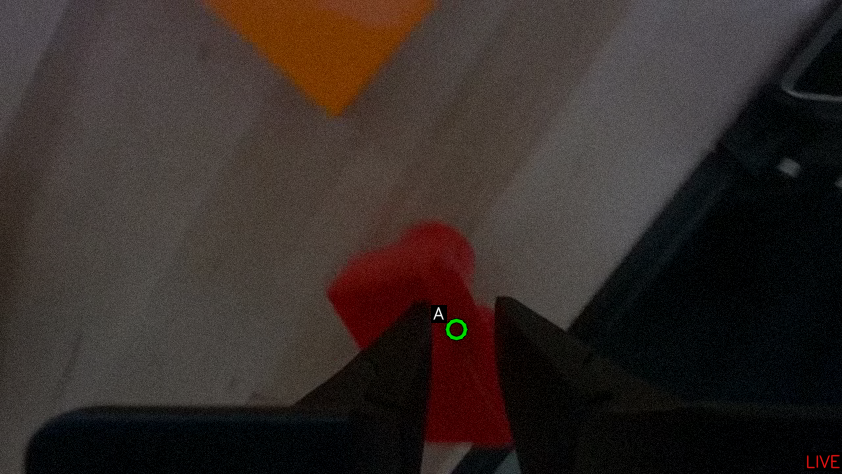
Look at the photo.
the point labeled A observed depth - 10.8 centimeters.
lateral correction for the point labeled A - Left: 0.2 centimeters.
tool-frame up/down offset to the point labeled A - Down: 0.3 centimeters.
